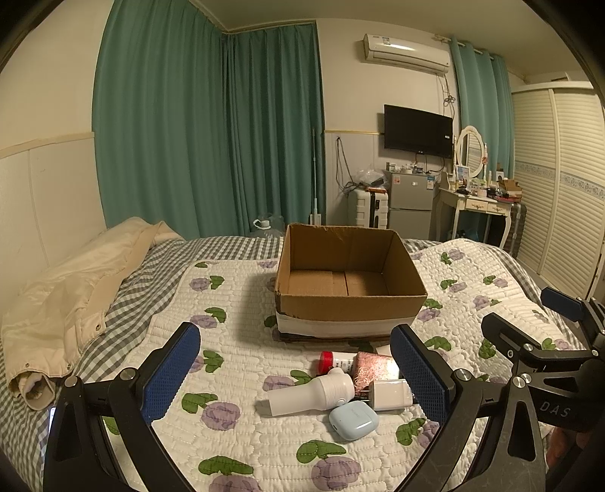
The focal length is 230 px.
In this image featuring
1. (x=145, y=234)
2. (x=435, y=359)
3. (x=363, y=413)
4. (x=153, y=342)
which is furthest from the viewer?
(x=145, y=234)

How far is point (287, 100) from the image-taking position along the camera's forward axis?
1874 mm

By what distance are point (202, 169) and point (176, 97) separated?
626 mm

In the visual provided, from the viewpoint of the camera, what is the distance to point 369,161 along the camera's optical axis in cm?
196.7

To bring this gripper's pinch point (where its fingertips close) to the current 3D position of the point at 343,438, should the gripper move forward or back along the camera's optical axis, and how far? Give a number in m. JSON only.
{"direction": "forward", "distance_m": 0.058}

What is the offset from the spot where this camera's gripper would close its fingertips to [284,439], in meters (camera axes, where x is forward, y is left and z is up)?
(0.061, 0.010, -0.154)

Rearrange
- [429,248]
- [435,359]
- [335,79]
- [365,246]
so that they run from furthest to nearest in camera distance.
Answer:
[335,79] → [429,248] → [365,246] → [435,359]

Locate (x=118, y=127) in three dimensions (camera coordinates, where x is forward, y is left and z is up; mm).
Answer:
(748, 851, 641)

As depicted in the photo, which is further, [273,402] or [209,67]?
[209,67]

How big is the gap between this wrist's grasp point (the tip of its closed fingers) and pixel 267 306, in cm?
29.7

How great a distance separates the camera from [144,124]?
0.922 metres

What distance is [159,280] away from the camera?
46.5 cm

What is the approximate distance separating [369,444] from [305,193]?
224.4cm

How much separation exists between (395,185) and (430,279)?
1445mm

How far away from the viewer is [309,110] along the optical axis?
6.275 ft

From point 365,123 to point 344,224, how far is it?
3.380 ft

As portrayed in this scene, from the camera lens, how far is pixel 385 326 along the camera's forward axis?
31.5 centimetres

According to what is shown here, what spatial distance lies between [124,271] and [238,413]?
0.460m

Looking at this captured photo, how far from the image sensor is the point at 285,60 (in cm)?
167.9

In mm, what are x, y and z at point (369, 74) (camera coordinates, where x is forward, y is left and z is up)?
(1618, -732, 1768)

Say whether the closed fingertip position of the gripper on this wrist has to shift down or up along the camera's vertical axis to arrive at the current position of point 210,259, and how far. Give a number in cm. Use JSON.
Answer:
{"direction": "up", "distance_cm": 3.4}

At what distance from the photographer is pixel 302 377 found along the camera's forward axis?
297mm

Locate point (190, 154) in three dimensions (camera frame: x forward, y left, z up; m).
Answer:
(1.444, 0.744, 0.761)

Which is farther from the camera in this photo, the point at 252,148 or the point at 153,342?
the point at 252,148

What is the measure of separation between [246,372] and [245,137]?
2271 millimetres

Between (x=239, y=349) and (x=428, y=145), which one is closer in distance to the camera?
(x=239, y=349)

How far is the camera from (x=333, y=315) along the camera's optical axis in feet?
0.987
